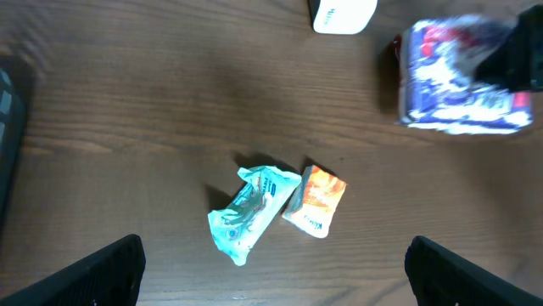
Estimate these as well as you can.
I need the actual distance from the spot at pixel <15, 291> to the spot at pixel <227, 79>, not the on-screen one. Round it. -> I get 32 cm.
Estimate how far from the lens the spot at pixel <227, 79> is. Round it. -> Roughly 38 cm.
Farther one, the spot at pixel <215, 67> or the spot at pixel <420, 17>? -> The spot at pixel <420, 17>, it's more distant.
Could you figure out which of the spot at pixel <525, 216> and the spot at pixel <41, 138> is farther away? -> The spot at pixel <525, 216>, I'd say.
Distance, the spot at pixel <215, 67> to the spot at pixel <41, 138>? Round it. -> I get 22 cm.
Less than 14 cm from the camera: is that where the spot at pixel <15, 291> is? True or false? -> False
